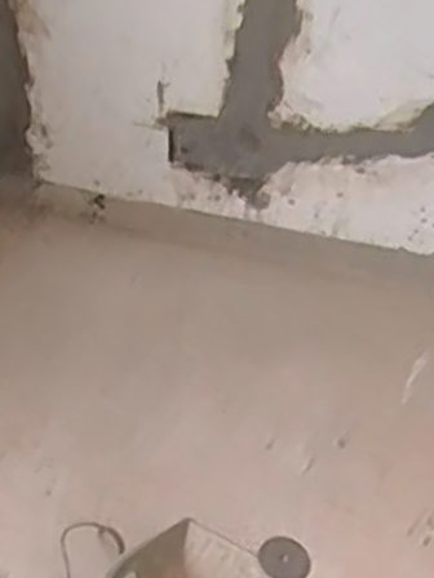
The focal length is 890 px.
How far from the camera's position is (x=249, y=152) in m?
1.926

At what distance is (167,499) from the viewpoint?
1.684 metres

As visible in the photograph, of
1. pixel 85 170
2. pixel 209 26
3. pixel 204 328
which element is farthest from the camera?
pixel 85 170

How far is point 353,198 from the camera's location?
1959mm

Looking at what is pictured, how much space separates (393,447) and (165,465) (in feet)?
1.486

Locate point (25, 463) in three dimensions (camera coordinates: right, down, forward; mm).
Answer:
(-374, 341, 1707)

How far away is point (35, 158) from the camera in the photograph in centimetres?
209.7

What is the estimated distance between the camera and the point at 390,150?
1.846m

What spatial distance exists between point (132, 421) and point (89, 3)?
828 millimetres

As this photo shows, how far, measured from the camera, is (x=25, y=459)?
5.625ft

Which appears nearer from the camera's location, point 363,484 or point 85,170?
point 363,484

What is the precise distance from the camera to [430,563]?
1.627 meters

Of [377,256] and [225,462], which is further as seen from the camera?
[377,256]

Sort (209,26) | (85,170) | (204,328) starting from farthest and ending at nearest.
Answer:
(85,170) → (204,328) → (209,26)

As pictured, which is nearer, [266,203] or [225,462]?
[225,462]

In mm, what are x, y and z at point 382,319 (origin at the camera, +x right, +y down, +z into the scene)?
(380, 70, 2054)

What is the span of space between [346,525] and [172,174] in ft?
2.818

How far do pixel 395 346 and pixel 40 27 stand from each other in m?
1.018

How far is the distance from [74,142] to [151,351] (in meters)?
0.541

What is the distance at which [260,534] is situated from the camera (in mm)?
1656

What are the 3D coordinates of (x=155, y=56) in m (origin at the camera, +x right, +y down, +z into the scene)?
(-0.124, -0.470, 1.790)

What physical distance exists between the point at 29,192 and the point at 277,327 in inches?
27.47

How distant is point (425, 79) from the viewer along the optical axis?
67.43 inches
